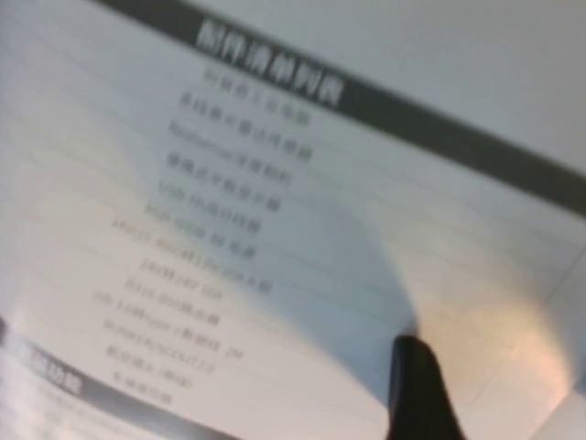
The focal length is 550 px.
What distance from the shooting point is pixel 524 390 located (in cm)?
11.8

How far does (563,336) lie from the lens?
111 millimetres

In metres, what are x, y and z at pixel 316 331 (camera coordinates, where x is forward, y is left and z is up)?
(0.121, -0.005, -0.022)

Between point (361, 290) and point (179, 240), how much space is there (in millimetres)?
40

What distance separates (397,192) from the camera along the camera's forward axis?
106mm

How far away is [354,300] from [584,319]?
4.4cm

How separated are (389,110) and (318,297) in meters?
0.04

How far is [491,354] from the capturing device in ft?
0.38

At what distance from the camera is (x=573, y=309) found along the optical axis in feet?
0.36

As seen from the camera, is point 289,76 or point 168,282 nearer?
point 289,76

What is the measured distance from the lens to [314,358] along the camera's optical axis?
4.85 inches

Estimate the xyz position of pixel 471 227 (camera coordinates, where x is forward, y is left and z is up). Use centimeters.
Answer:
(10.6, -3.4, 0.1)

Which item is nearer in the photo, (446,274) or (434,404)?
(434,404)

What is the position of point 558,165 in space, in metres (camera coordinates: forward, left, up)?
(0.099, -0.047, 0.012)

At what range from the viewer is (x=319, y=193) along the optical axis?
110 millimetres

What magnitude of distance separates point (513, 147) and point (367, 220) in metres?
0.03

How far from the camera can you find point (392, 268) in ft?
0.37

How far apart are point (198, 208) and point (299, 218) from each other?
0.02m

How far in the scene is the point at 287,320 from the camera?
4.76 inches

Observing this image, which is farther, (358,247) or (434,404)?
(358,247)
